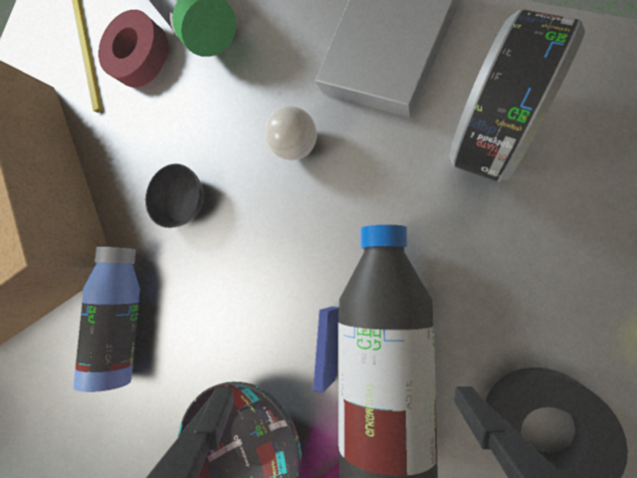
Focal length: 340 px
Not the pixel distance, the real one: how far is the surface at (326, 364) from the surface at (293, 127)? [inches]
6.4 in
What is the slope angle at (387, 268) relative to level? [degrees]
31°
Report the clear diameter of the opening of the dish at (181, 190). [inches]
2.1 in
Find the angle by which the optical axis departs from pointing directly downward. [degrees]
20°
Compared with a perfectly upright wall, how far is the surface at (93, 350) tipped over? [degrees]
68°
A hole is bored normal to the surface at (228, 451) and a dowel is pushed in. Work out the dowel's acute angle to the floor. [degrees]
61°
